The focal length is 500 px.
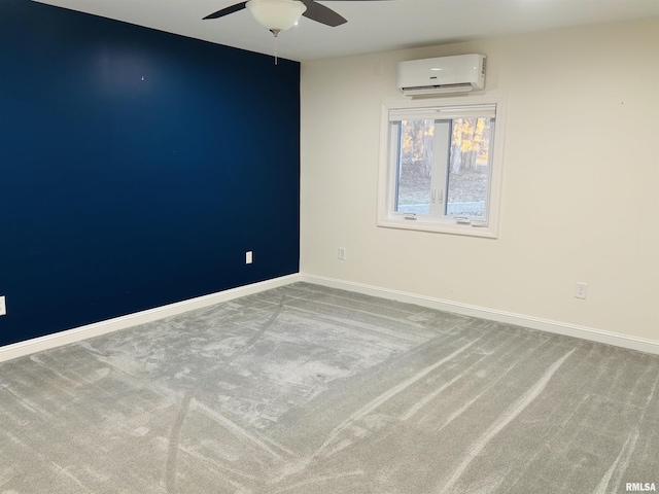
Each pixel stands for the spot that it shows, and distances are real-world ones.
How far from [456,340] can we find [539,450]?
1.43m

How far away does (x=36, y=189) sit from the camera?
127 inches

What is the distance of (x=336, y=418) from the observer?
2523 millimetres

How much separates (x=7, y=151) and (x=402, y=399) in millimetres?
2801

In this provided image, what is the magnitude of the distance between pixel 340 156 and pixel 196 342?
2.33 meters

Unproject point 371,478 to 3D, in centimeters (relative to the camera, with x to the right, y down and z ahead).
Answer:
(17, 95, 204)

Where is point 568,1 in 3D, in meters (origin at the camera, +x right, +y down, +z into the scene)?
(1.42, -1.46, 2.94)

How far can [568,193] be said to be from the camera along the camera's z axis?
3.69 meters

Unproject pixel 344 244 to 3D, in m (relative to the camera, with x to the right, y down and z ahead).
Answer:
(0.15, -0.03, 5.02)

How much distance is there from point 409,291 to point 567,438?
2.37m

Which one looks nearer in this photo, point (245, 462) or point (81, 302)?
point (245, 462)

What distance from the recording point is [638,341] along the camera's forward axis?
3.51m

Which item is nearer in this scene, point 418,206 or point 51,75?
point 51,75

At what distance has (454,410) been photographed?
2625 millimetres

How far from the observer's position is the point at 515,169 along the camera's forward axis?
3.92 m

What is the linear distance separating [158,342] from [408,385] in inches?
70.7

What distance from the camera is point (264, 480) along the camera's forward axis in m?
2.02

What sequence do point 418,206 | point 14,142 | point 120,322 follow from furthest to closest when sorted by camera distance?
point 418,206, point 120,322, point 14,142

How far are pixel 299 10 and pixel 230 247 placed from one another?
10.6 ft

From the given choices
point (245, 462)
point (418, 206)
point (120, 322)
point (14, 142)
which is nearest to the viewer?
point (245, 462)

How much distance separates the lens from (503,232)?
4.04 m

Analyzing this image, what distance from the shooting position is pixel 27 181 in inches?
125

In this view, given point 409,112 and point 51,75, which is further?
point 409,112
